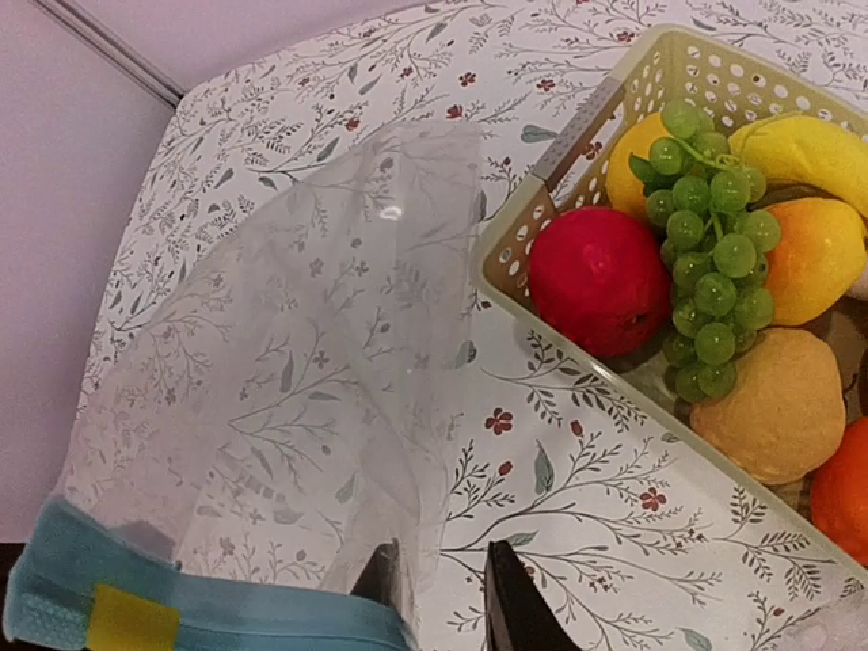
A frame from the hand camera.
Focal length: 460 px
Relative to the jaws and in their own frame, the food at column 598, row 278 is 2.9 in right, 0.7 in up and 5.2 in forward.
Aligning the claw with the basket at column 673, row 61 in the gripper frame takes 6.0 in right and 5.4 in up.
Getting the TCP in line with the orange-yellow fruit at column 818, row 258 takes 6.5 in right and 1.9 in up.
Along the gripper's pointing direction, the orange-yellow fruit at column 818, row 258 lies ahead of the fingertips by 3.4 in.
